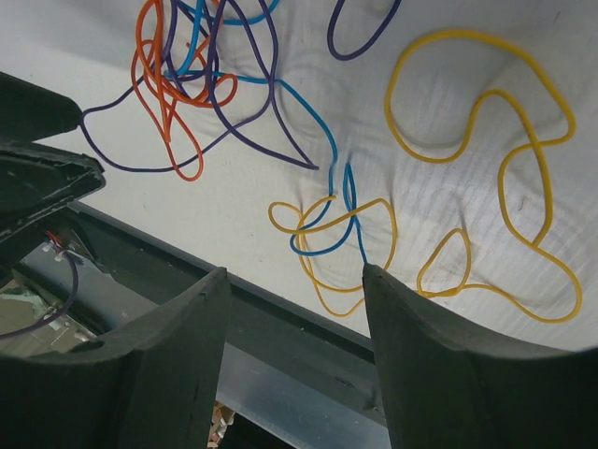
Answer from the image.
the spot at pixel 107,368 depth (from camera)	55mm
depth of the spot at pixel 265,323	350mm
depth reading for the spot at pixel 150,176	267mm
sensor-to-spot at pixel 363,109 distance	148mm
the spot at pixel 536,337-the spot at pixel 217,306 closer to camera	the spot at pixel 217,306
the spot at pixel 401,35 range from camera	122mm
